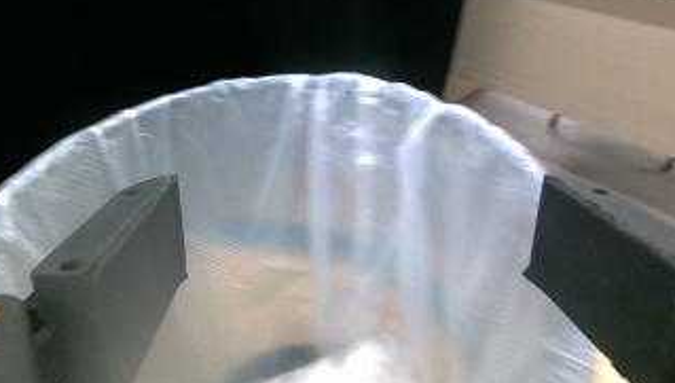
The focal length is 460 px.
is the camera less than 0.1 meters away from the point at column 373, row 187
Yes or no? no
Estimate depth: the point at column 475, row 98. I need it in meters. about 2.183 meters
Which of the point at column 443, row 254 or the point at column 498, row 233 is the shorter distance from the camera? the point at column 498, row 233
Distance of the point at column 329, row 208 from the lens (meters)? about 0.294 meters
